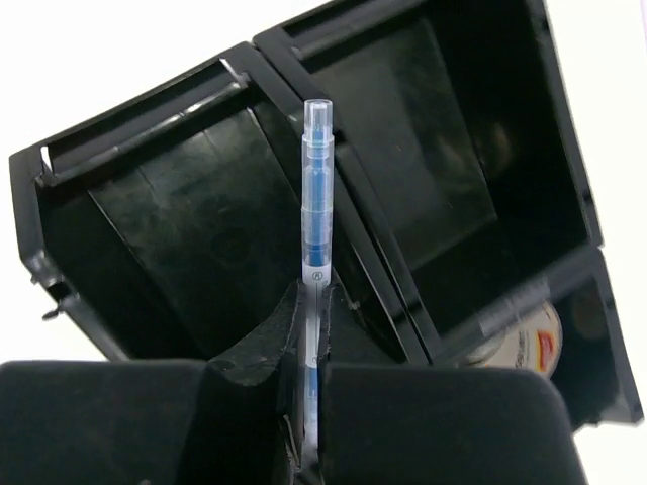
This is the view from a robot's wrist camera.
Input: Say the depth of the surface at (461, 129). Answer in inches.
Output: 10.2 inches
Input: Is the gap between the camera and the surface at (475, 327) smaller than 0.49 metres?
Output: yep
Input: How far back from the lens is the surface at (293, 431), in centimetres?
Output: 7.1 centimetres
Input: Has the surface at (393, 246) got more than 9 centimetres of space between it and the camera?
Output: yep
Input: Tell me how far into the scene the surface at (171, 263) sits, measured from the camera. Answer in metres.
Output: 0.229 metres
